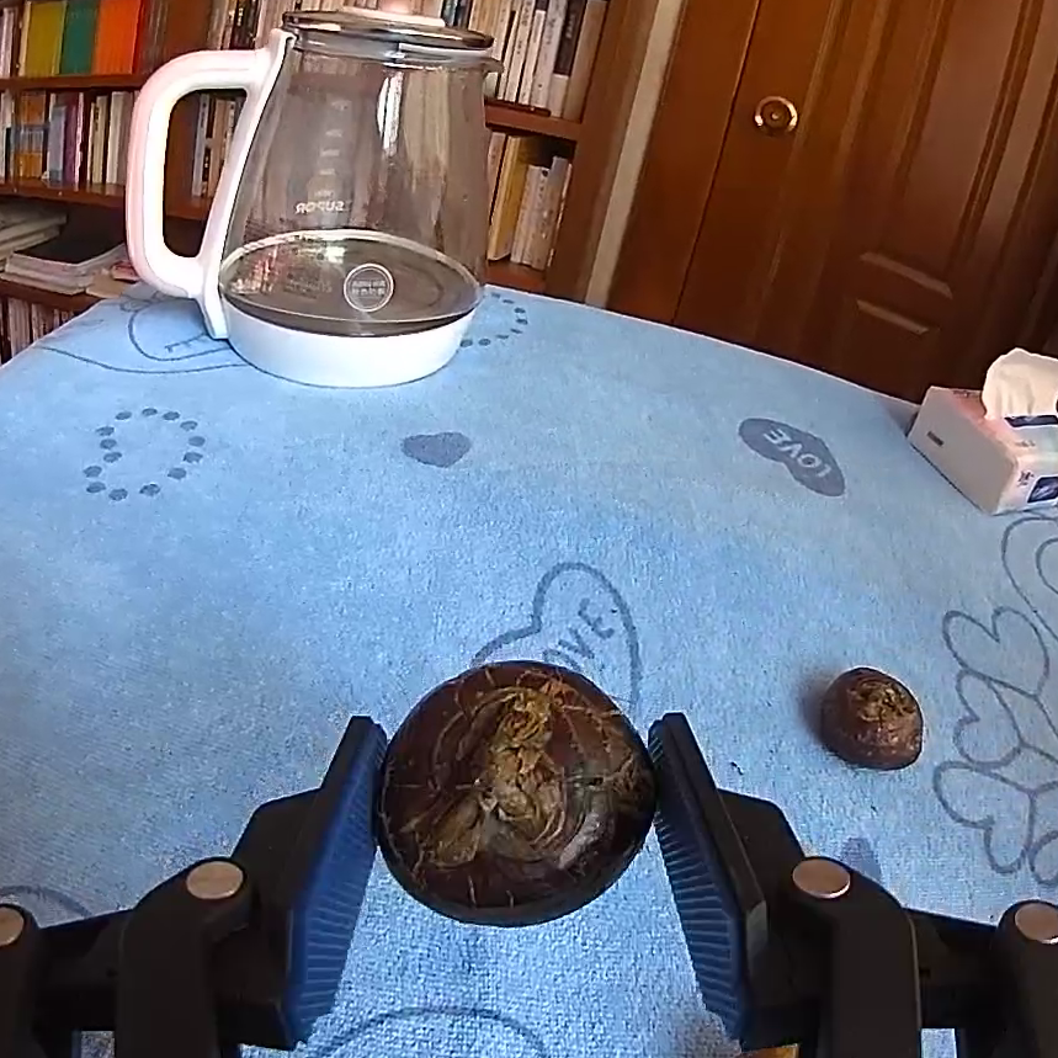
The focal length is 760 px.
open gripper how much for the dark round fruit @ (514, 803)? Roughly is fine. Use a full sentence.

The span of the dark round fruit @ (514, 803) from edge to edge is 0.04 m.

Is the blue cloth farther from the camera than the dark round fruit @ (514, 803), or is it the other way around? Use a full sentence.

Ranking the blue cloth and the dark round fruit @ (514, 803) by depth, the farther comes out as the blue cloth.

